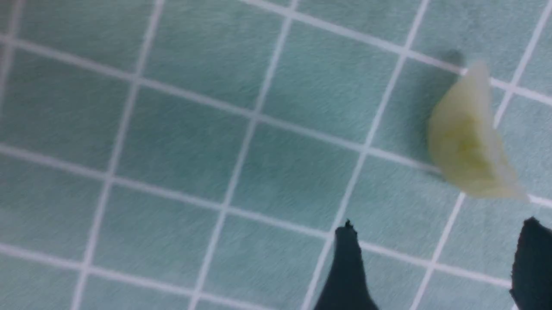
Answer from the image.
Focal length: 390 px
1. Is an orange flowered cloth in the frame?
Nope.
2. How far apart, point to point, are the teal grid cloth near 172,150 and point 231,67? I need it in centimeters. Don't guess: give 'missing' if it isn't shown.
Roughly 4.3 centimetres.
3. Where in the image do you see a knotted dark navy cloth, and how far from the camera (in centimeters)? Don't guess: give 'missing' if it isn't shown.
missing
